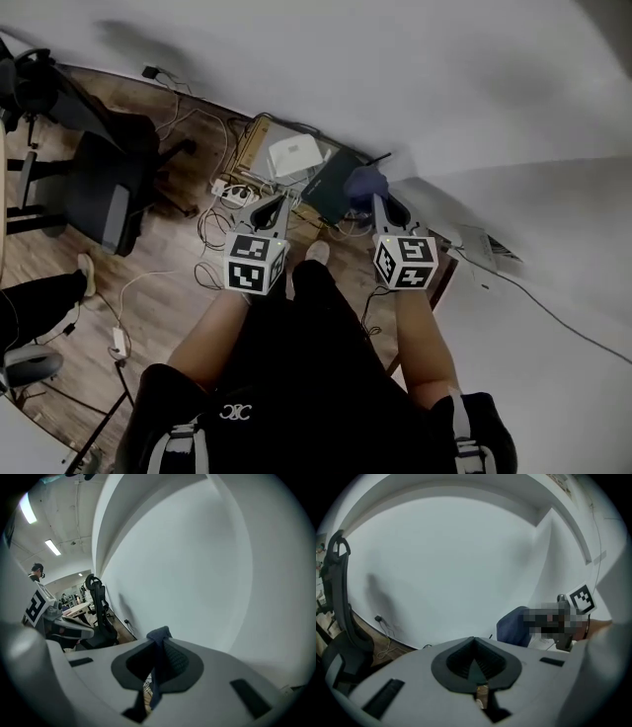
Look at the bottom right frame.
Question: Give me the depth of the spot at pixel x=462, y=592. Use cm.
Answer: 39.5 cm.

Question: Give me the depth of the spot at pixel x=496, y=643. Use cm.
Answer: 8.5 cm.

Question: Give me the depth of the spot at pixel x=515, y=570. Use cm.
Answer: 35.1 cm.

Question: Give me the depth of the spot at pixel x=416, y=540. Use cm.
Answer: 25.3 cm.

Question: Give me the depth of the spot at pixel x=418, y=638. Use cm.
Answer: 54.0 cm.

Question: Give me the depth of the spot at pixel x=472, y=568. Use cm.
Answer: 34.3 cm.

